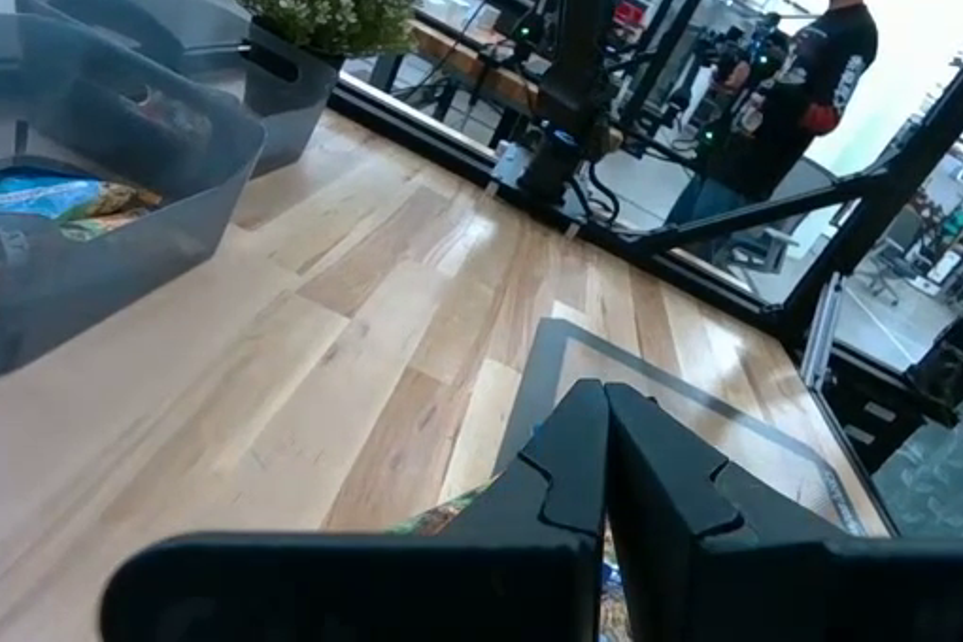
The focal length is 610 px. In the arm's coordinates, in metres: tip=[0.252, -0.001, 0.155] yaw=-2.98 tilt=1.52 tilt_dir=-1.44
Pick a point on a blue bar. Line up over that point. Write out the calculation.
Blue bar: pixel (33, 197)
Going straight down, the gripper lands: below the image
Gap right in the image ≈ -0.258 m
Gap up in the image ≈ 0.236 m
Image right, in the arm's axes = (cos(yaw), sin(yaw)) = (cos(-2.98), sin(-2.98)) = (-0.987, -0.161)
Image up, in the arm's axes = (-sin(yaw), cos(yaw)) = (0.161, -0.987)
Move = gap right · image right + gap up · image up = -0.258 · (-0.987, -0.161) + 0.236 · (0.161, -0.987) = (0.293, -0.191) m
Goal = tip + move = (0.252, -0.001) + (0.293, -0.191) = (0.545, -0.192) m
Length of the move = √(0.293² + (-0.191)²) = 0.350 m
Already lined up (within 0.02 m)? 0.350 ≥ 0.02, so no
